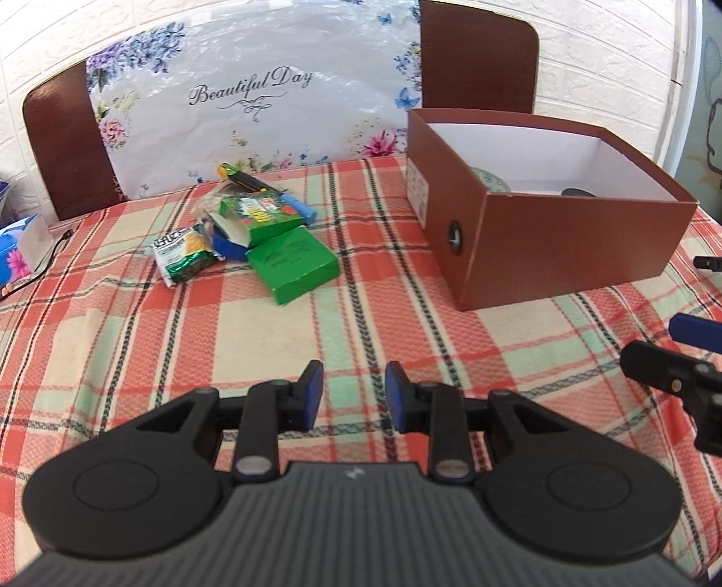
Input: The point at (x=553, y=370) and the point at (x=117, y=131): how much farther off is the second one?
A) 0.156 m
B) 0.094 m
Output: A
Input: Next, the distance between the point at (x=530, y=159) and the point at (x=413, y=6).
A) 0.259 m
B) 0.163 m
Output: A
Input: Which is at a greater distance from the camera, the point at (x=239, y=266) or the point at (x=110, y=200)?
A) the point at (x=110, y=200)
B) the point at (x=239, y=266)
Output: A
Input: What's the camera depth reading for the point at (x=530, y=159)?
A) 0.344 m
B) 0.525 m
Output: A
Input: distance from camera to the point at (x=445, y=46)?
A) 0.195 m
B) 0.103 m
C) 0.368 m
D) 0.055 m
Output: C
